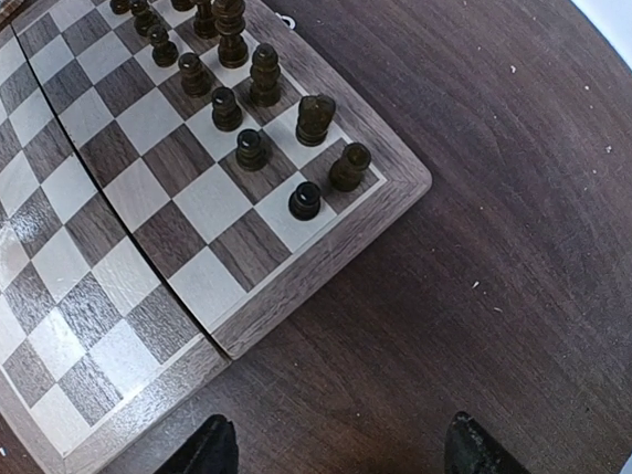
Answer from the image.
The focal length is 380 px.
The surface at x=284, y=1: more than 10 cm from the lens or not? Write 1 for yes and 0 for no.
1
how far away is the surface at x=603, y=181 from the surface at x=484, y=238
[centimetres]
13.8
What's the depth of the surface at x=475, y=27 in this frame? [centimetres]
24.8
What's the z-distance of the surface at x=49, y=48 from the camera? [centimetres]
18.4
Say whether the surface at x=603, y=181 sits closer to the lens than the surface at x=33, y=309 does. Write 1 for yes and 0 for no.
0
